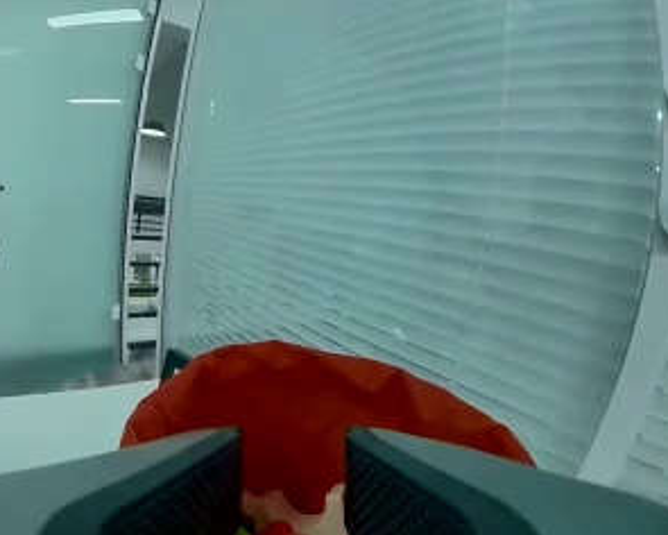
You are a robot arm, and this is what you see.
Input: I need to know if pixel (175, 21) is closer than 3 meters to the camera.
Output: Yes
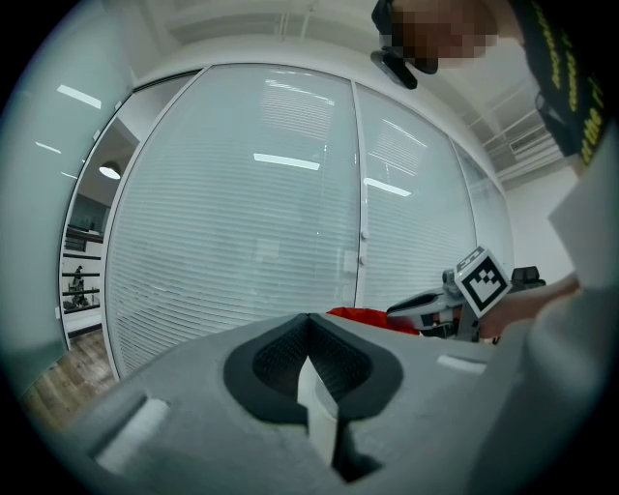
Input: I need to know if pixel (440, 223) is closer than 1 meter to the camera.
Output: Yes
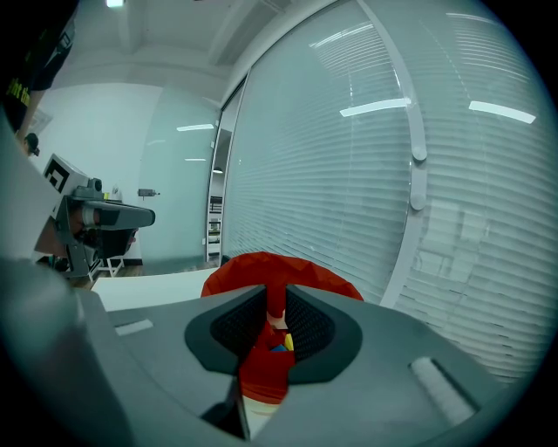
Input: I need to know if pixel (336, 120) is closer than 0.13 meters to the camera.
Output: No
